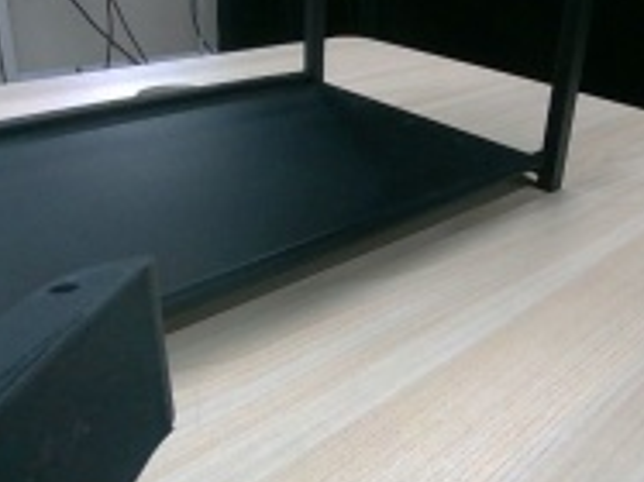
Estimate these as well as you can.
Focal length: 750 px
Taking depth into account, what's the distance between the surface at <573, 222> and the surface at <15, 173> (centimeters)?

25.6

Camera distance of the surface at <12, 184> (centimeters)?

35.7

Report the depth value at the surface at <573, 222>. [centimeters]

33.9

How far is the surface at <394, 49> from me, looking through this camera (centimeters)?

64.7

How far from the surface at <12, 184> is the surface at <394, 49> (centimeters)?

37.7

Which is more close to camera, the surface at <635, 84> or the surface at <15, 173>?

surface at <15, 173>

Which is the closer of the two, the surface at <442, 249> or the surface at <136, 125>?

surface at <442, 249>

